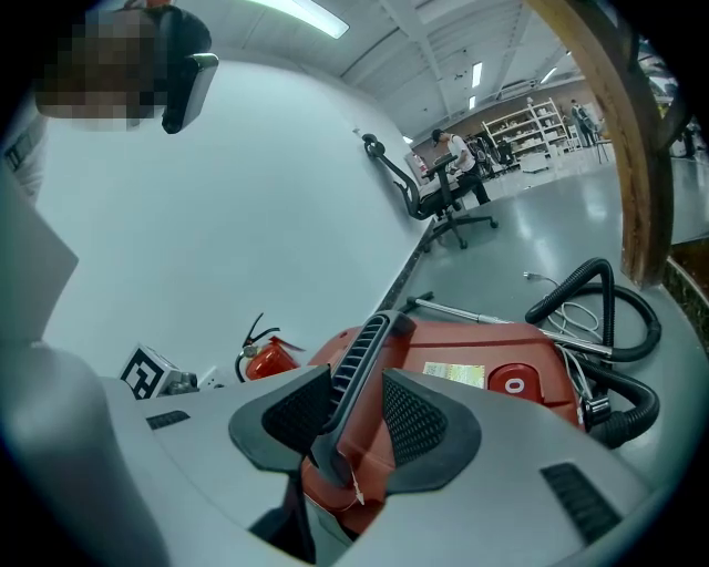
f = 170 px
[INFO] viewer distance to the spot at column 238, row 241: 19.7 in.
[INFO] camera depth of the spot at column 317, row 330: 25.7 in.
[INFO] the spot at column 371, row 230–the spot at column 279, row 199 distance: 23.3 in.
[INFO] estimated depth of the spot at column 311, row 280: 26.8 in.
[INFO] depth at the spot at column 352, row 382: 4.3 in.
[INFO] Euclidean the spot at column 311, row 280–the spot at column 352, row 382: 24.0 in.
